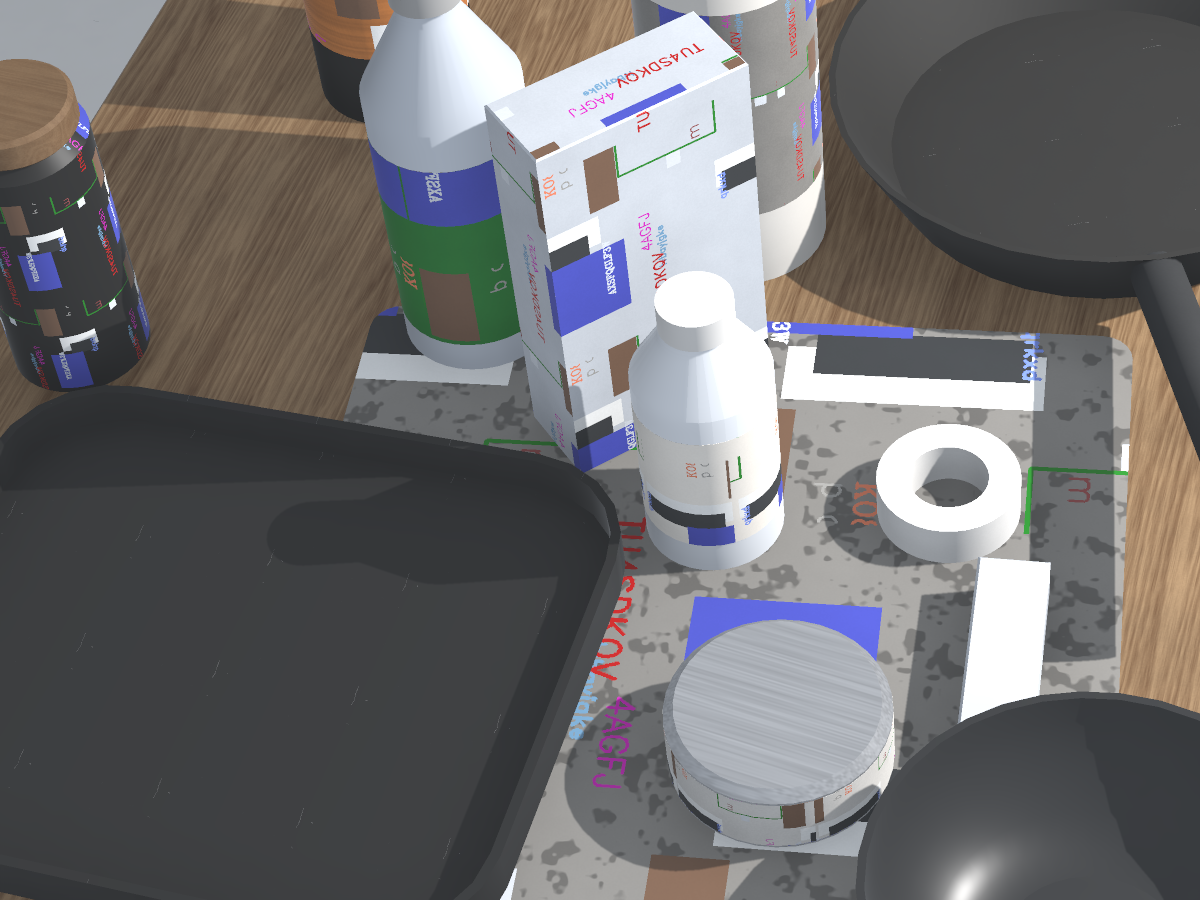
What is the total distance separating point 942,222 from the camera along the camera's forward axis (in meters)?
1.198

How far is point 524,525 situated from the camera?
1.161 metres

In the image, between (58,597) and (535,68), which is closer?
(58,597)

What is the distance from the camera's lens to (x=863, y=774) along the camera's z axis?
103.0cm

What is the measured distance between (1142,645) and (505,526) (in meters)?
0.259

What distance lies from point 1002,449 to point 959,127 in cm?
21.3

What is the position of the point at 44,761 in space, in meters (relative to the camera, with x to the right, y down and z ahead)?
(-0.215, 0.120, 1.102)

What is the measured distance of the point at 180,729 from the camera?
43.58 inches

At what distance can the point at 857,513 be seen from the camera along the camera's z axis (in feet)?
3.782

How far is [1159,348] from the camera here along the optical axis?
113.9cm

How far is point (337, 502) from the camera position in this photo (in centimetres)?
117.9

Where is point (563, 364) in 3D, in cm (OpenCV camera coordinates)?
(-1.4, -3.4, 113.4)

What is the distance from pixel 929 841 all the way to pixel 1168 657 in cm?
13.8

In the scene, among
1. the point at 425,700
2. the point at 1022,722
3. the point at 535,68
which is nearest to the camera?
the point at 1022,722

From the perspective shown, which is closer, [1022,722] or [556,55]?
[1022,722]

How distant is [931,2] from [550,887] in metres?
0.493

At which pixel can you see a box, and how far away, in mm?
(622, 215), 1095 mm

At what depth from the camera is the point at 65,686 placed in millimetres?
1127
